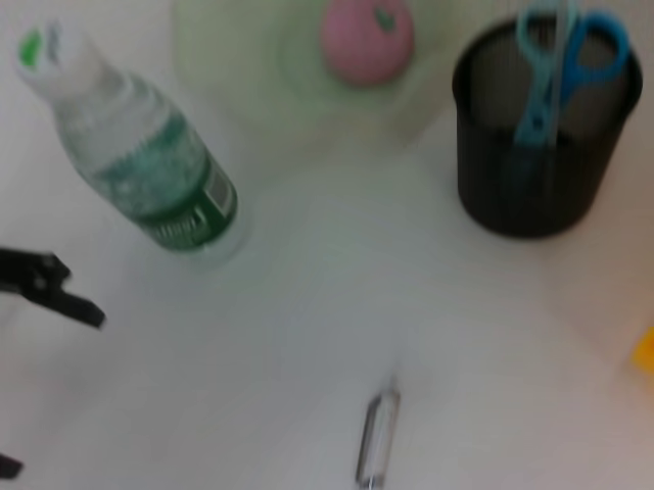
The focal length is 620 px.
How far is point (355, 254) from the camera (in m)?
0.375
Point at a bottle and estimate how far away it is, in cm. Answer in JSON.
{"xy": [130, 143], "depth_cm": 28.5}
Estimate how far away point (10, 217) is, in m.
0.438
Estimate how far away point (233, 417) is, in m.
0.345
